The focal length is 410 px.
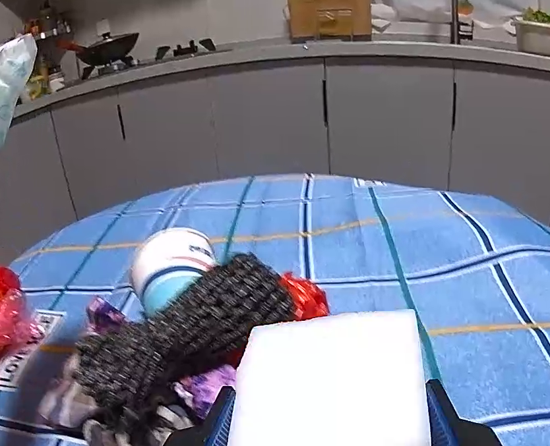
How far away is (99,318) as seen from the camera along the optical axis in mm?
287

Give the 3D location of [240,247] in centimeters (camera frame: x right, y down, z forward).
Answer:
(-3.4, 2.3, 39.4)

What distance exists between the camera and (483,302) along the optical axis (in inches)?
10.33

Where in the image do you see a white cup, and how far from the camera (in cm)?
(170,263), 26.9 cm

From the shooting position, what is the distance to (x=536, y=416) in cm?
16.4

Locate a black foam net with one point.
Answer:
[193,333]

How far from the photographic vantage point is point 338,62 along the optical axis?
1.275m

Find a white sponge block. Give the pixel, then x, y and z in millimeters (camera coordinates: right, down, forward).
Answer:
(332,392), at (15, 45, 102)

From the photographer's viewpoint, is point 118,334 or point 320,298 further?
point 320,298

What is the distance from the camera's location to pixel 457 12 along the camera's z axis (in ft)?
4.739

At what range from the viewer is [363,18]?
5.196 ft

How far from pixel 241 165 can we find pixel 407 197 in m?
1.147

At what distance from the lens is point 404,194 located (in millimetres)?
445

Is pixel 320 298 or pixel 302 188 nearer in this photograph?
pixel 320 298

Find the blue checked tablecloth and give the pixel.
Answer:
(496, 286)

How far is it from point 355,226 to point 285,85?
1.078 m

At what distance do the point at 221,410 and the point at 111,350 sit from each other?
98 millimetres

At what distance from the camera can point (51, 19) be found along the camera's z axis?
1.851 metres

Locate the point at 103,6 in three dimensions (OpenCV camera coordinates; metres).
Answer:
(-0.982, -1.244, 1.912)

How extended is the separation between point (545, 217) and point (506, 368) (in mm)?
1386

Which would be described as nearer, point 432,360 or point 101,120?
point 432,360
